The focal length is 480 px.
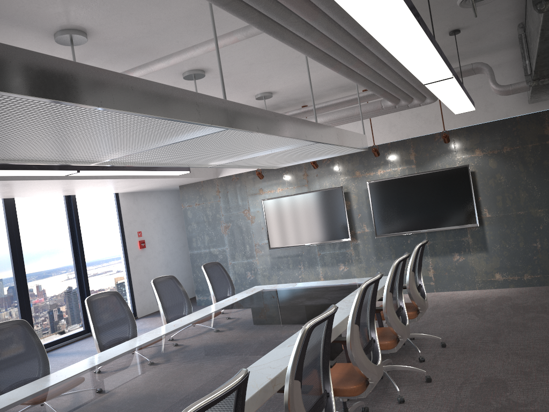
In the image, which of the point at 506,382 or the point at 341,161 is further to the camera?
the point at 341,161

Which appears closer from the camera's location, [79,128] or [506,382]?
[79,128]

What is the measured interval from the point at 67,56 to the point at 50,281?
504 centimetres

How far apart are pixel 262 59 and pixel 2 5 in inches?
103

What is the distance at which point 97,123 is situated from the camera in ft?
8.35

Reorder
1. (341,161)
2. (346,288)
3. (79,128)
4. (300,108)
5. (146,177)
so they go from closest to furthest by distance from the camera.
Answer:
(79,128)
(346,288)
(300,108)
(146,177)
(341,161)

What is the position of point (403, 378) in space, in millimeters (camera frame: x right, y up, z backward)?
(1192, -1587, -4376)

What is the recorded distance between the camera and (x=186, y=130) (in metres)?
3.12

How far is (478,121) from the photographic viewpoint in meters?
7.27

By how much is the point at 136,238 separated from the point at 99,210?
106cm

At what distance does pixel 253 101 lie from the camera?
22.9ft

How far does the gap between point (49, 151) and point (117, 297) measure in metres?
2.17

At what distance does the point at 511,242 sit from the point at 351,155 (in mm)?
2849

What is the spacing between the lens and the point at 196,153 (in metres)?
4.19

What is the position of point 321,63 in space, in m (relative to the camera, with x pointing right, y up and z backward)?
(0.37, 1.13, -3.75)

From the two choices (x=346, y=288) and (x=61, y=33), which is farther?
(x=346, y=288)

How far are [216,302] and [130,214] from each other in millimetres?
4551

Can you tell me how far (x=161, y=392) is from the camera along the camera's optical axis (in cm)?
281

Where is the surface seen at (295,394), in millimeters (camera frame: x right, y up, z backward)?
(102, -904, -2287)

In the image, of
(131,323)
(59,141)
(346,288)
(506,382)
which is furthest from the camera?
(346,288)

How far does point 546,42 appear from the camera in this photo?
3.69 meters

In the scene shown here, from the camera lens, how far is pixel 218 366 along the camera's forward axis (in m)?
3.14

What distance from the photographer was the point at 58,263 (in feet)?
27.1
